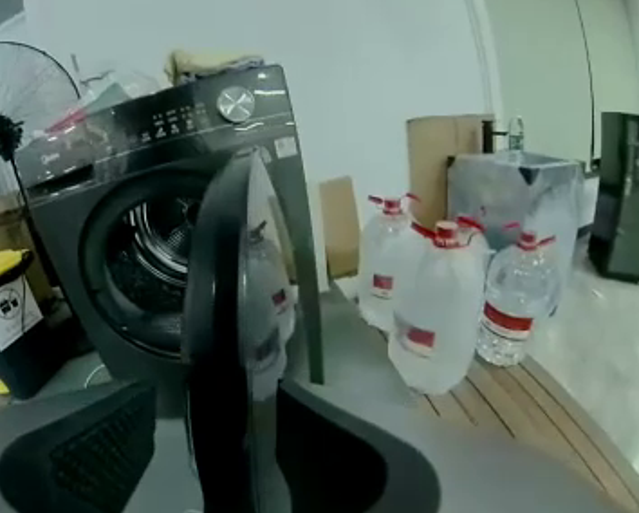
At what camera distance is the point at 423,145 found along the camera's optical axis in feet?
4.489

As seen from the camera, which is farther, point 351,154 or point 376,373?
point 351,154

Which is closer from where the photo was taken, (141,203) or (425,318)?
(141,203)

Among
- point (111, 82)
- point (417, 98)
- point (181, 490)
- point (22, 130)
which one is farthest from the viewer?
point (417, 98)

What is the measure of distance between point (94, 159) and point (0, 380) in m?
1.092

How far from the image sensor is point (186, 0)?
80.3 cm

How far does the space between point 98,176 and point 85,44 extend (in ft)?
3.337

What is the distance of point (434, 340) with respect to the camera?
78.2cm

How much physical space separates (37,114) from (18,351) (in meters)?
1.012

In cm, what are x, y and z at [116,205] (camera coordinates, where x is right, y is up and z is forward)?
(-37.5, 10.1, 41.1)

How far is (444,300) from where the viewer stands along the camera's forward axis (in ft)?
2.447

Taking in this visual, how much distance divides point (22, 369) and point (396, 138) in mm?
1919

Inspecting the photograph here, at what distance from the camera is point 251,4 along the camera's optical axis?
90.5cm

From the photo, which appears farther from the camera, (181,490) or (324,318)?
(324,318)

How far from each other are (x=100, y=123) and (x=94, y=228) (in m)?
0.211

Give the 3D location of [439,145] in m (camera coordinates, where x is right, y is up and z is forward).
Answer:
(0.635, 0.546, 1.388)

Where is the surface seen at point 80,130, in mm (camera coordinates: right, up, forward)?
(-414, 239, 337)

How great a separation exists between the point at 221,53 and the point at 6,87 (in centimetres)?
115.9

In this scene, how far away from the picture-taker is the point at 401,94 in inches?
49.65

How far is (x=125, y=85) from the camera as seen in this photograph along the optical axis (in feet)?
1.181

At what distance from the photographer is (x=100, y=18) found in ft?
2.240

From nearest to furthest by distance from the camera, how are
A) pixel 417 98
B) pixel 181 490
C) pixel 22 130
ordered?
1. pixel 181 490
2. pixel 22 130
3. pixel 417 98

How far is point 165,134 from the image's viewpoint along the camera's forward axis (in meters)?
0.396
